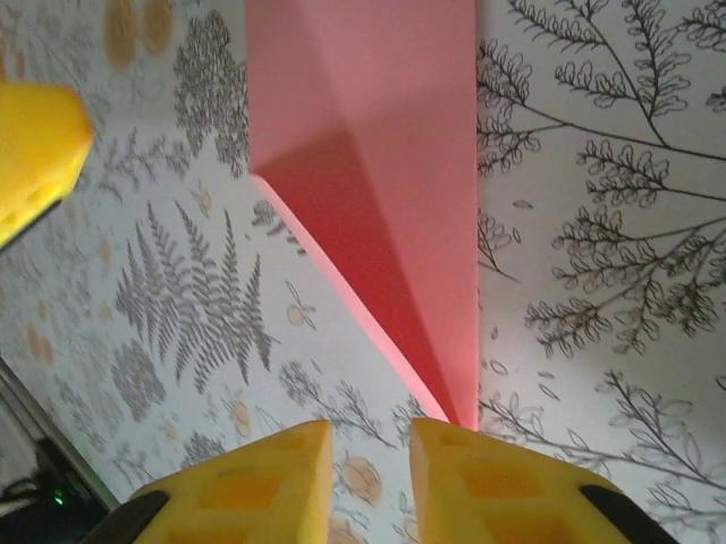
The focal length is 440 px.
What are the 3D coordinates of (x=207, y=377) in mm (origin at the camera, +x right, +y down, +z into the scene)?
(-81, 54, 224)

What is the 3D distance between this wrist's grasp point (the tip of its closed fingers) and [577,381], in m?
0.055

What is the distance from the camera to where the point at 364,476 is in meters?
0.162

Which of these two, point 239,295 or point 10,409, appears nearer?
point 239,295

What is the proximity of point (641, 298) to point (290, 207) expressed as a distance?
0.117 metres

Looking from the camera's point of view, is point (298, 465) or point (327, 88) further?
point (327, 88)

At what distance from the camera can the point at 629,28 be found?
0.307 ft

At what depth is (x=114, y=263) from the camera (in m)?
0.279

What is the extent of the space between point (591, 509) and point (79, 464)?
0.453 metres

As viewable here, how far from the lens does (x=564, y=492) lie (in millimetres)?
61

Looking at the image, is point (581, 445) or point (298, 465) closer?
point (298, 465)

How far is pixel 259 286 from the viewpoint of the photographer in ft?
0.611

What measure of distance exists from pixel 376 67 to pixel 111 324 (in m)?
0.256

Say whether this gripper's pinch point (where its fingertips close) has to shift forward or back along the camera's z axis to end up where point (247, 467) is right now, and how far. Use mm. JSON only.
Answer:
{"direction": "back", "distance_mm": 23}

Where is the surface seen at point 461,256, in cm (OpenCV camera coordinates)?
(2.7, -0.4, 12.5)

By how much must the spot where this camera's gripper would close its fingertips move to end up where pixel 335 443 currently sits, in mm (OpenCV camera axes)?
(-13, 30, 76)

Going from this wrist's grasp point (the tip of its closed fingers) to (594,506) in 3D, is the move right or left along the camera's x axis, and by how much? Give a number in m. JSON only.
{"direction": "right", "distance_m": 0.029}

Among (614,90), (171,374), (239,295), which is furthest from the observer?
(171,374)

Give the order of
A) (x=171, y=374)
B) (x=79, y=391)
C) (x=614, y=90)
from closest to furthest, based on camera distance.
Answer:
(x=614, y=90) → (x=171, y=374) → (x=79, y=391)

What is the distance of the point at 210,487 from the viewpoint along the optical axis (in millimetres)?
66

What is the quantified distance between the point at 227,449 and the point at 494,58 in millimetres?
207

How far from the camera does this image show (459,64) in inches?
4.63

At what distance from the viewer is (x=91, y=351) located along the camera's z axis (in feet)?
1.069

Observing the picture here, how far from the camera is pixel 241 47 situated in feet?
0.570

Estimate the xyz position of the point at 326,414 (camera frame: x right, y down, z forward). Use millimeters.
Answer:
(-16, 55, 171)

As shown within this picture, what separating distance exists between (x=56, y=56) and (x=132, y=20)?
0.373 feet

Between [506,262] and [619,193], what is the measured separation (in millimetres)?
31
